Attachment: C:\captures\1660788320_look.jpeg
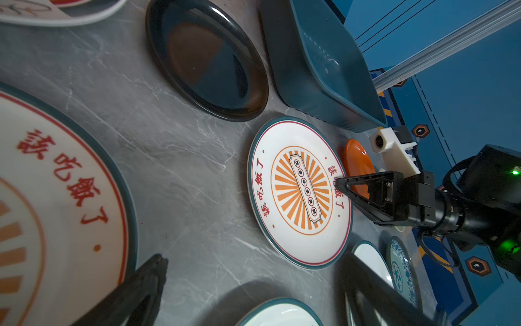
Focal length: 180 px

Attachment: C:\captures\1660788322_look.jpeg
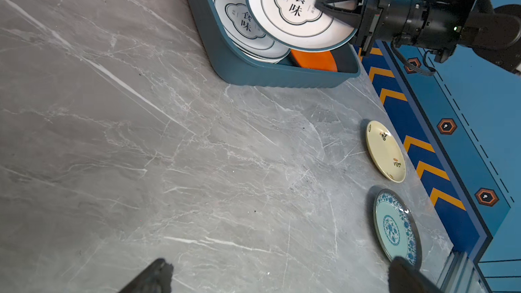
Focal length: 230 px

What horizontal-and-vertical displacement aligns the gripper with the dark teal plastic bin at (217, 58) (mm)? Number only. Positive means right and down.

-84, -42

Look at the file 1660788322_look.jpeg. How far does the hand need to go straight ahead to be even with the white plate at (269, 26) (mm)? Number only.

315

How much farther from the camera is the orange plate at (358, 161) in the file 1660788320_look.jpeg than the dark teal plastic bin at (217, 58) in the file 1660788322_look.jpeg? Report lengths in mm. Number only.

102

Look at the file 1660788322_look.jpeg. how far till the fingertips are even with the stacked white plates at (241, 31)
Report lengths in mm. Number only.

354

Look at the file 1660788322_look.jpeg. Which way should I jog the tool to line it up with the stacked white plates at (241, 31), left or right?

left

